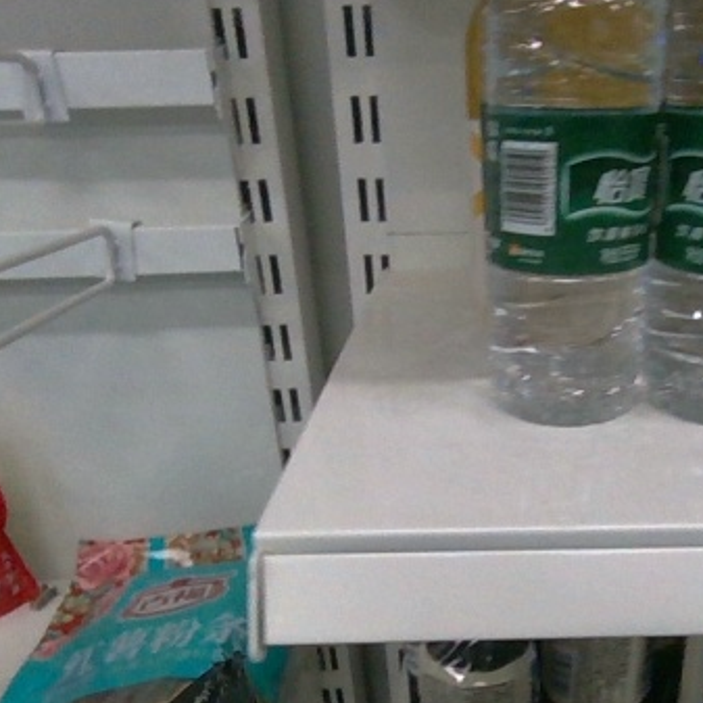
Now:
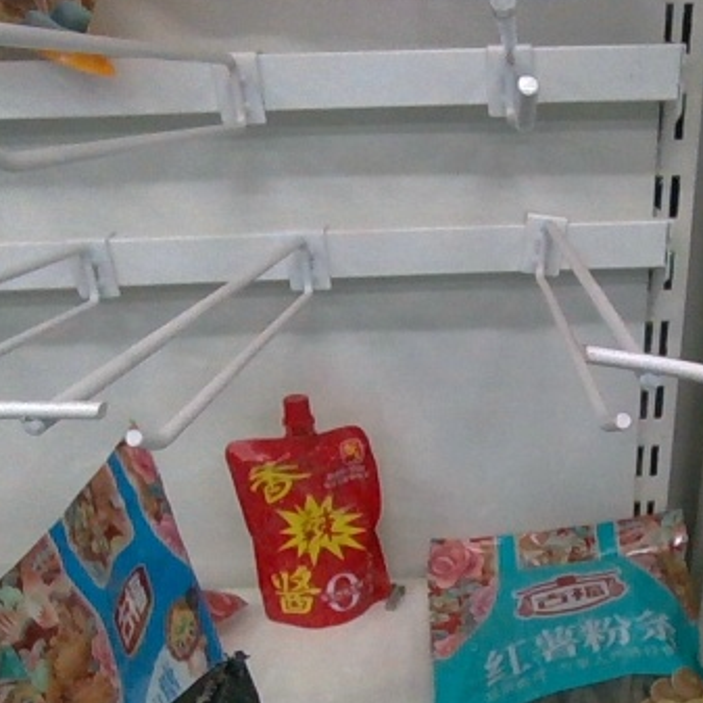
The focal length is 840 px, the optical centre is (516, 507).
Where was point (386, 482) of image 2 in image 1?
[25, 484]
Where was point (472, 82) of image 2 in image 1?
[2, 88]
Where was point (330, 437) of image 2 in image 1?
out of view
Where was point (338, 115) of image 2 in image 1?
out of view
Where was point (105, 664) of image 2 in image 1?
out of view
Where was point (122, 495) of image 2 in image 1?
out of view
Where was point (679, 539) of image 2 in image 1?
hidden
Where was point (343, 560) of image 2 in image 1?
out of view
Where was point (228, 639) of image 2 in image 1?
out of view
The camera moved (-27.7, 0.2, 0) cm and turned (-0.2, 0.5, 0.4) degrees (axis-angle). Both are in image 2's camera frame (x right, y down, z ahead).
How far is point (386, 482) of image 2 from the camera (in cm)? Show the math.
Match in image 1: (25, 484)
Lens distortion: small
Corrected for the turn = (25, 484) rotated by (0.2, -0.5, -0.4) degrees = (15, 484)
Parallax in x = 15 - 386 = -371 px
Pixels from centre = 15 - 516 = -501 px
Depth = (focal length · move right - pixels from centre · move ahead) / parallax = (840 · (-27.7) - (-501) · 0) / (-371) = (-23268 - 0) / (-371) = -23268 / (-371) = 62.7 cm
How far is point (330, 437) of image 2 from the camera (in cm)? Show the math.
Match in image 1: out of view, so can't triangulate
Estimated depth ≈ 56.4 cm
